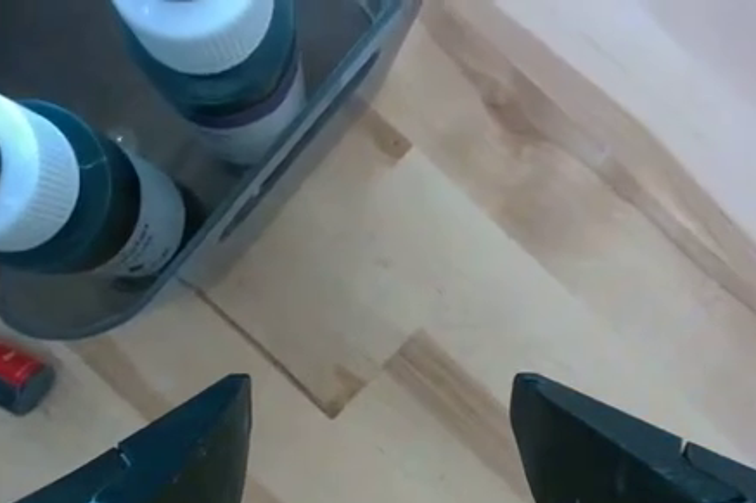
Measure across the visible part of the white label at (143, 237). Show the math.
Actual size ≈ 2.8 cm
Endpoints: (133, 274), (162, 173)
Size in pixels = √((162 − 133)² + (274 − 173)²) = 105 px
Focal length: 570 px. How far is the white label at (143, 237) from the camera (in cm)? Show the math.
Distance = focal length × actual size / size in pixels = 570 × 2.8 / 105 = 15.2 cm
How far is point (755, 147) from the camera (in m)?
0.19
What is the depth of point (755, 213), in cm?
19.3
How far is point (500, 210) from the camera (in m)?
0.19
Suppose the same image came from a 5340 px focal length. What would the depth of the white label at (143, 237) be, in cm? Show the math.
Distance = focal length × actual size / size in pixels = 5340 × 2.8 / 105 = 142.4 cm
